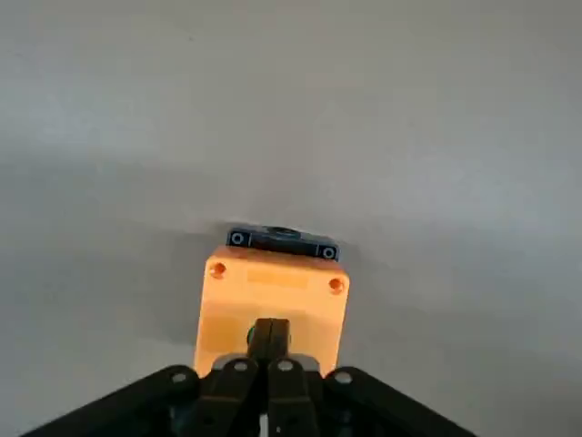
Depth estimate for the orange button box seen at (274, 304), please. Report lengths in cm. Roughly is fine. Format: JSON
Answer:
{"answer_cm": 17}
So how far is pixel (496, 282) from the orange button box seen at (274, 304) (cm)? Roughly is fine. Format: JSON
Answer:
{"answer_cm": 18}
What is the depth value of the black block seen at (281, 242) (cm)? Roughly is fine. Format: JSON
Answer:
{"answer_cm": 22}
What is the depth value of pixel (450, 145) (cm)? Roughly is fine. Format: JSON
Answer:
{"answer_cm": 25}
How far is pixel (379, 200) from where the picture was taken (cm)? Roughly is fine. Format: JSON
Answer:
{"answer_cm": 25}
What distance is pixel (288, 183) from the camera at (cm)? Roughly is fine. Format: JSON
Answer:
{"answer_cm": 24}
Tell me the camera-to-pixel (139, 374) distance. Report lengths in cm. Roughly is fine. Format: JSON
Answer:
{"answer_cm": 25}
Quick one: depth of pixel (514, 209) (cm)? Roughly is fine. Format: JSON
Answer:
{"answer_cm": 25}
